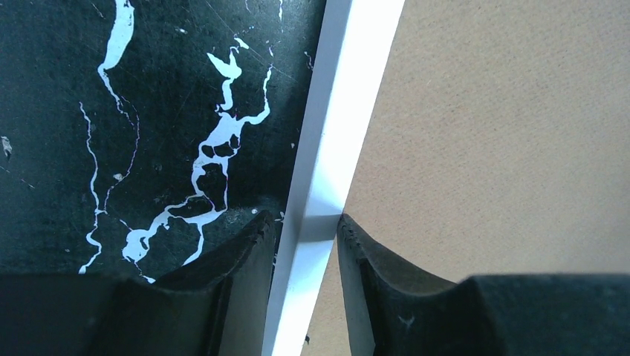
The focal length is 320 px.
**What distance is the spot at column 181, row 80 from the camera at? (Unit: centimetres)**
12.1 centimetres, roughly.

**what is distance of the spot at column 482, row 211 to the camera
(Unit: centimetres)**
About 17.7 centimetres from the camera.

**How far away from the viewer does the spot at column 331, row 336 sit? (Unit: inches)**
Roughly 7.9 inches.

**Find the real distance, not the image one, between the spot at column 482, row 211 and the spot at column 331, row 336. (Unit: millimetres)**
They're about 118 millimetres apart.

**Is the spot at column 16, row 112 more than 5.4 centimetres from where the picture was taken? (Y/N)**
Y.

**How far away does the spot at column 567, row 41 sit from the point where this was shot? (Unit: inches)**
Roughly 5.3 inches from the viewpoint.

